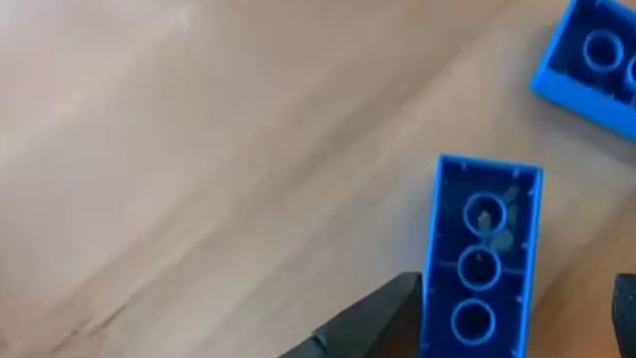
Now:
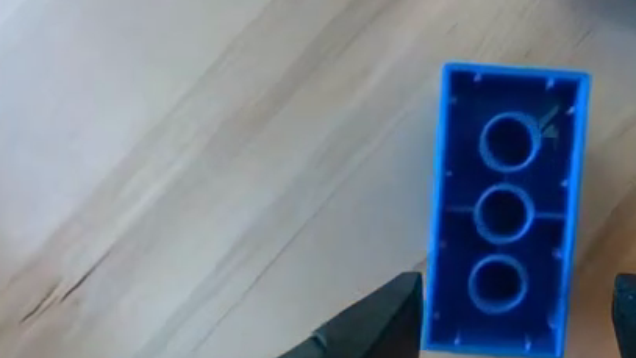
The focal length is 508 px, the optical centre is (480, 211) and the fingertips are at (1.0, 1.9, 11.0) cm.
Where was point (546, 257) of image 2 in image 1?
[510, 302]
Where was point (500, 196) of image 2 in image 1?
[477, 254]
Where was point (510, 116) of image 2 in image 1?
[486, 195]
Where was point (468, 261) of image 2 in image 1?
[451, 303]
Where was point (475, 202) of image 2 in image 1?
[458, 258]
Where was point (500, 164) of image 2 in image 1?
[478, 231]
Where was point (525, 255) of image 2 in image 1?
[494, 301]
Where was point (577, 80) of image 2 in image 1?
[534, 172]
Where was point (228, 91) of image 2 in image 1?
[258, 167]
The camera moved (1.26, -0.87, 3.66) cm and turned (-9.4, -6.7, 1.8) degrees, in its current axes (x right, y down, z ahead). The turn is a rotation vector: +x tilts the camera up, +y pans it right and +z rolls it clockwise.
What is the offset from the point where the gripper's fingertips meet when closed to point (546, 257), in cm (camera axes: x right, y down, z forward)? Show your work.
In image 1: (510, 302)
Lens distortion: small
Corrected for the turn = (510, 302) rotated by (9.4, 6.7, -1.8) degrees = (571, 216)
Parallax in y = 216 - 257 = -41 px
Pixels from centre = 216 - 211 = 5 px
Depth = (focal length * move down - pixels from centre * move ahead) / parallax = (508 * (-0.87) - 5 * 3.66) / (-41) = (-441.96 - 18.3) / (-41) = -460.26 / (-41) = 11.2 cm
Right of the camera = (x - centre x) * depth / focal length = (546 - 480) * 11.2 / 508 = 1.5 cm
Down from the camera = (y - centre y) * depth / focal length = (257 - 211) * 11.2 / 508 = 1.0 cm
Offset = (right, down, depth) - fingertips = (1.5, 1.0, 11.2) - (1.0, 1.9, 11.0) = (0.5, -0.9, 0.2) cm
Between the fingers? maybe
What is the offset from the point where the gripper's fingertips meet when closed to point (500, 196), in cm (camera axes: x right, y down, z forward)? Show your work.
In image 1: (477, 254)
Lens distortion: small
Corrected for the turn = (477, 254) rotated by (9.4, 6.7, -1.8) degrees = (537, 170)
Parallax in x = 537 - 500 = 37 px
Pixels from centre = 537 - 480 = 57 px
Depth = (focal length * move right - pixels from centre * move ahead) / parallax = (508 * 1.26 - 57 * 3.66) / 37 = (640.08 - 208.62) / 37 = 431.46 / 37 = 11.7 cm
Right of the camera = (x - centre x) * depth / focal length = (500 - 480) * 11.7 / 508 = 0.5 cm
Down from the camera = (y - centre y) * depth / focal length = (196 - 211) * 11.7 / 508 = -0.3 cm
Offset = (right, down, depth) - fingertips = (0.5, -0.3, 11.7) - (1.0, 1.9, 11.0) = (-0.5, -2.2, 0.7) cm
Between the fingers? no
